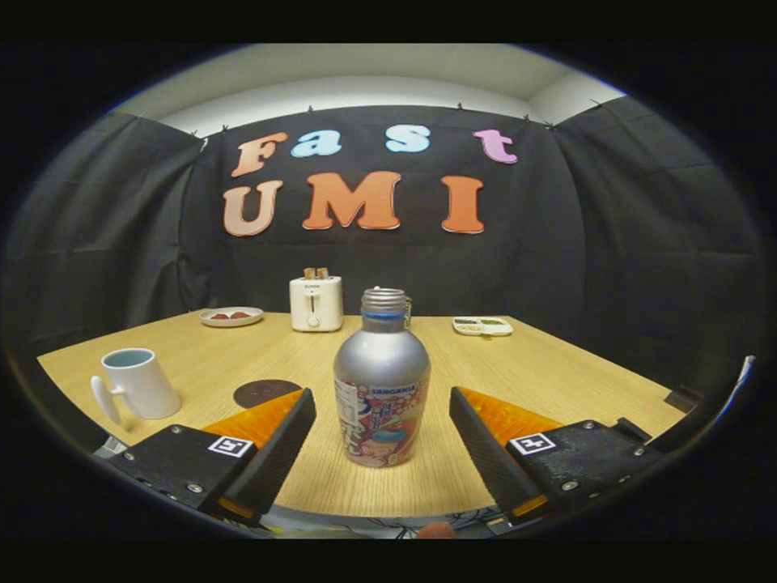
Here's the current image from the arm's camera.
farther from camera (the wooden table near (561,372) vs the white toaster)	the white toaster
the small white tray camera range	69.3 centimetres
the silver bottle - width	6.9 centimetres
